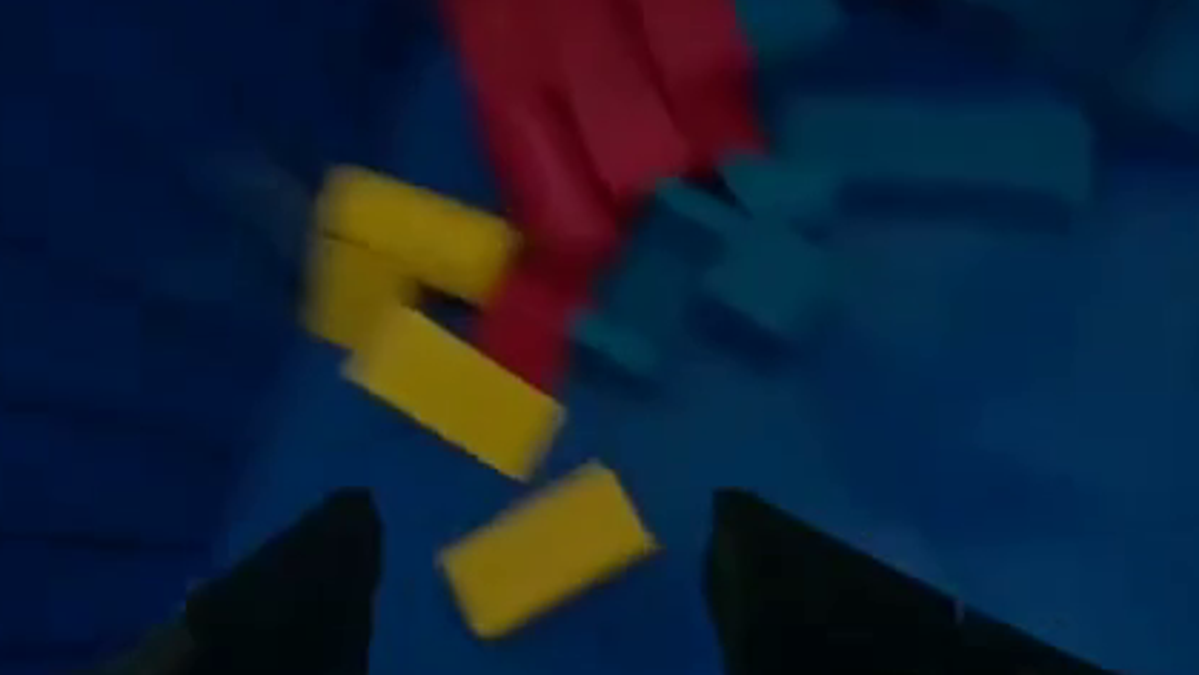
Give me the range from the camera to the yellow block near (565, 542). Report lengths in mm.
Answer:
291 mm
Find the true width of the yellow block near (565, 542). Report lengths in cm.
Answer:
3 cm
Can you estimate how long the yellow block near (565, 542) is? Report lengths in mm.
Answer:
63 mm
